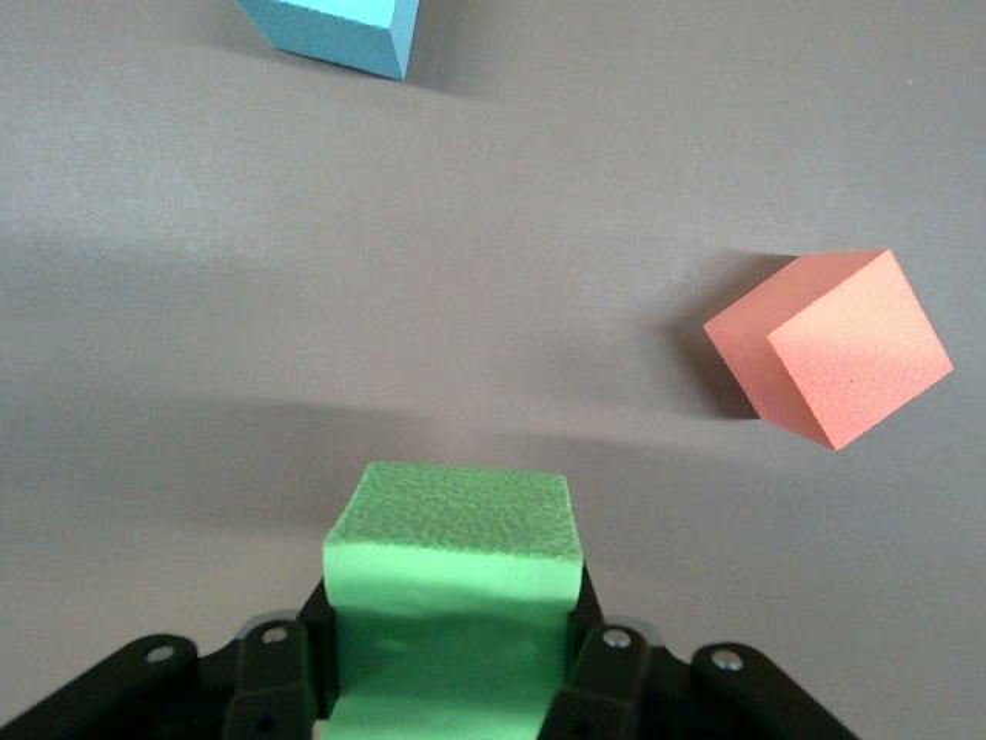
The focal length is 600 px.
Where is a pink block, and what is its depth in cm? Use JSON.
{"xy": [829, 346], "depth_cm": 23.3}
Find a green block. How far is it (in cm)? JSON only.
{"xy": [453, 563], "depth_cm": 12.2}
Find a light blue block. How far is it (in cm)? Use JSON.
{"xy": [364, 34], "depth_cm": 22.1}
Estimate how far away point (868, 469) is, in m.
0.313
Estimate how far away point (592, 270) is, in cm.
28.5
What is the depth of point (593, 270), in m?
0.285
